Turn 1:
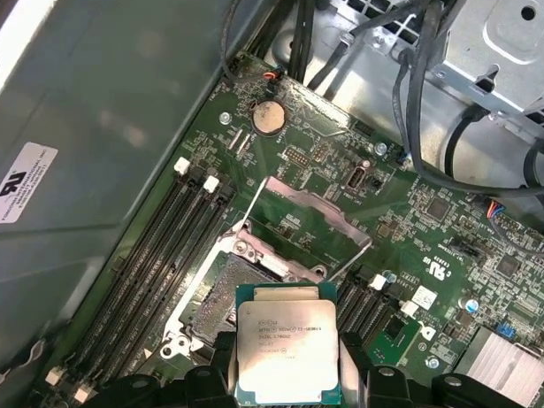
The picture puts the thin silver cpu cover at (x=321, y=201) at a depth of 22.3 centimeters.
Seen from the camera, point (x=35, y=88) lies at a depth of 9.7 centimeters.
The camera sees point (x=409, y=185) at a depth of 22.6 centimeters.
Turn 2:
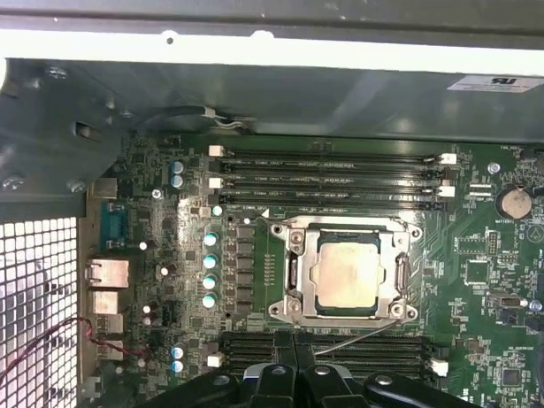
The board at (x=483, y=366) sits 24.3 centimeters from the camera.
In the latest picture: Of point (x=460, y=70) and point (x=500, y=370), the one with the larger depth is point (x=500, y=370).
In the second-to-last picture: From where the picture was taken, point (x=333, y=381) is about 15.0 centimeters away.
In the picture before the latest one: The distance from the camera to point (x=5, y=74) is 7.5 centimeters.
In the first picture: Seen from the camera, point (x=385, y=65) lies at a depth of 24.1 centimeters.
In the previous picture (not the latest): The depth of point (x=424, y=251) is 22.5 centimeters.
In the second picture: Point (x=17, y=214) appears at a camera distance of 15.1 centimeters.
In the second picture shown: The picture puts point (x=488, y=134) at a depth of 21.9 centimeters.
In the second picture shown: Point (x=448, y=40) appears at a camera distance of 8.8 centimeters.
